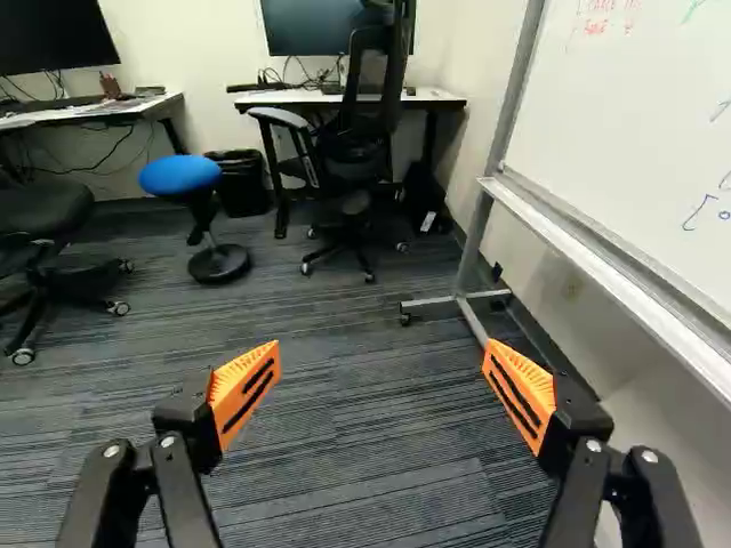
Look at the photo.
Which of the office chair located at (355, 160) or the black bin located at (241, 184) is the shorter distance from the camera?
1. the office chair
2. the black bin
1
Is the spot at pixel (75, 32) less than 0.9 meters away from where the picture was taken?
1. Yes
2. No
2
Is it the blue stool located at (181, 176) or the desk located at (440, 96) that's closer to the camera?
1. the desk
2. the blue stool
2
